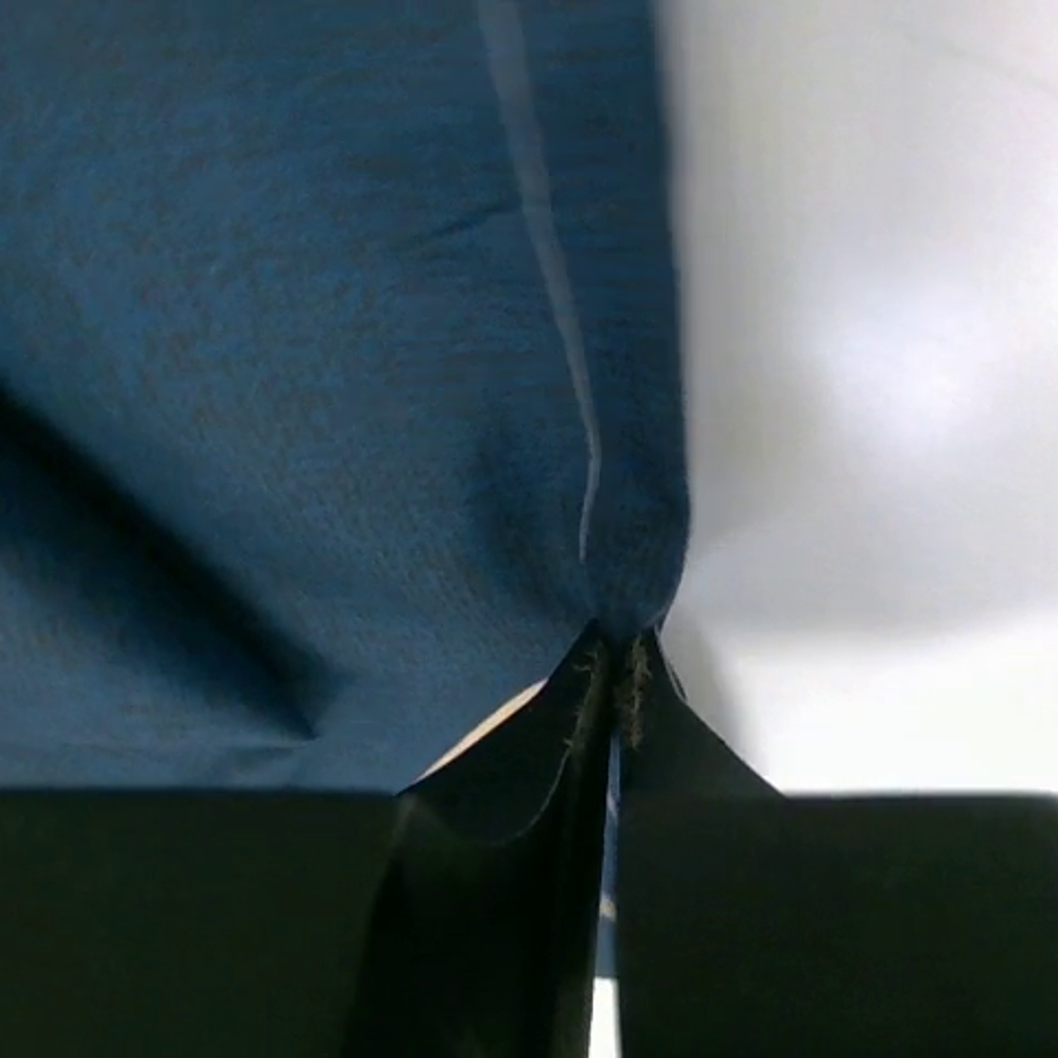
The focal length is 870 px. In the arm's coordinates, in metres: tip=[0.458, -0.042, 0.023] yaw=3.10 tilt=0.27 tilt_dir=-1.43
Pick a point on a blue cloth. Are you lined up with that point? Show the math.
Blue cloth: at (281, 333)
Going straight down, the gripper lands at: (624, 594)
Gap right in the picture ≈ -0.052 m
Gap up in the picture ≈ 0.049 m
Picture right, in the arm's axes = (cos(yaw), sin(yaw)) = (cos(3.10), sin(3.10)) = (-0.999, 0.042)
Picture up, in the arm's axes = (-sin(yaw), cos(yaw)) = (-0.042, -0.999)
Move = gap right · picture right + gap up · picture up = -0.052 · (-0.999, 0.042) + 0.049 · (-0.042, -0.999) = (0.050, -0.051) m
New position = tip + move = (0.458, -0.042) + (0.050, -0.051) = (0.508, -0.093) m
Length of the move = √(0.050² + (-0.051)²) = 0.071 m
Lined up (within 0.02 m)? 0.071 ≥ 0.02, so no
